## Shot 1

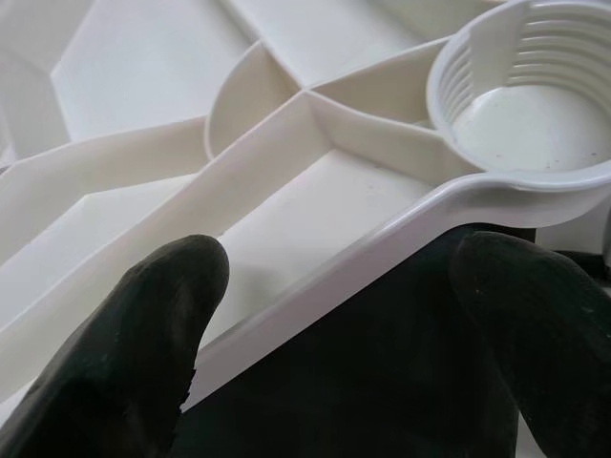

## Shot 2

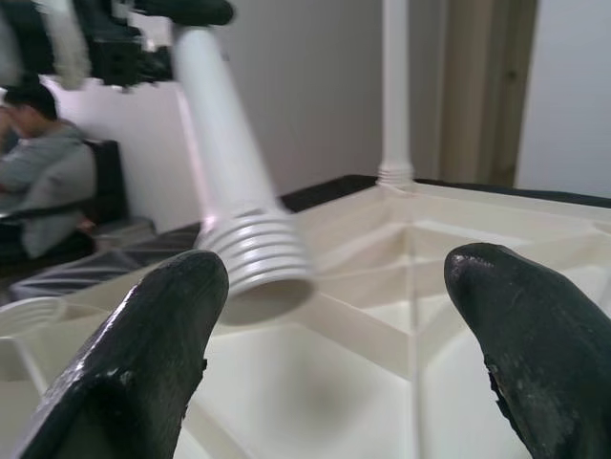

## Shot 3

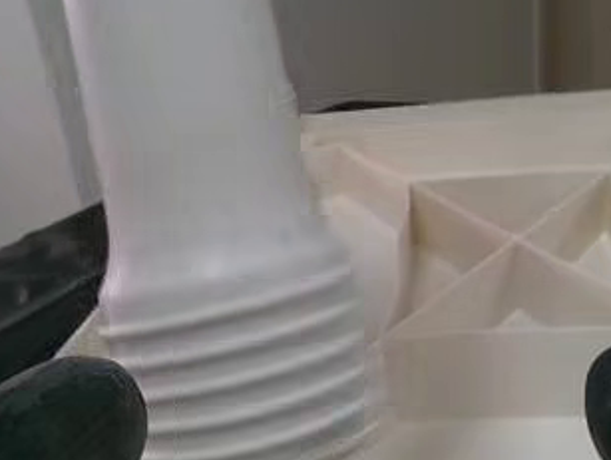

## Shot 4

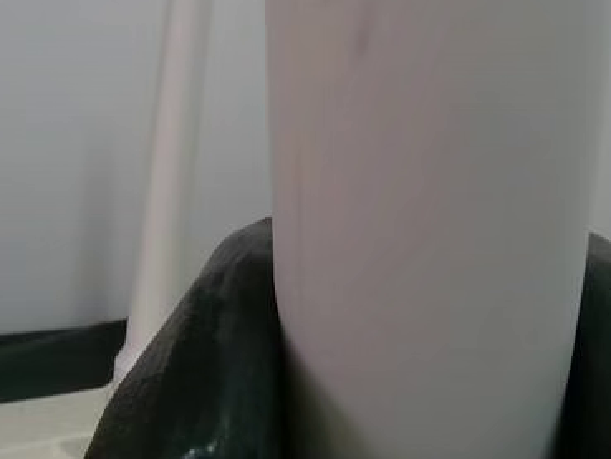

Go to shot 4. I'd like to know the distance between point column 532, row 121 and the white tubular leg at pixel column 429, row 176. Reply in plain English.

Straight-line distance, point column 532, row 121 to the white tubular leg at pixel column 429, row 176: 0.4 inches.

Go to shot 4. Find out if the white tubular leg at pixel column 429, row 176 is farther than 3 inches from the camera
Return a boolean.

False

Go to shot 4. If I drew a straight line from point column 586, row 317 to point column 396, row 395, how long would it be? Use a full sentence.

The direct distance between point column 586, row 317 and point column 396, row 395 works out to 0.8 inches.

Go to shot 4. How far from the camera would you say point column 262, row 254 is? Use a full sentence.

The distance between the lens and point column 262, row 254 is 2.8 inches.

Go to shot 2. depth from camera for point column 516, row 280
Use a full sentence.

The z-distance from the camera to point column 516, row 280 is 3.0 inches.

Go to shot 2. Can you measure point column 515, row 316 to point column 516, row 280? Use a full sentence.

The estimated distance from point column 516, row 280 to point column 515, row 316 is 0.3 inches.

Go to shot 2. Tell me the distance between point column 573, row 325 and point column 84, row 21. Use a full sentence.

The vector from point column 573, row 325 to point column 84, row 21 has a length of 11.1 inches.

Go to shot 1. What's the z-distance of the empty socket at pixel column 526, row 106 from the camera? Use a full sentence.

The camera is separated from the empty socket at pixel column 526, row 106 by 4.9 inches.

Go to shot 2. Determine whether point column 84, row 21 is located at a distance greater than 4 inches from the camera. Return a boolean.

True

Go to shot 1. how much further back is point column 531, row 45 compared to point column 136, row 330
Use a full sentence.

Depth-wise, point column 531, row 45 exceeds point column 136, row 330 by 2.1 inches.

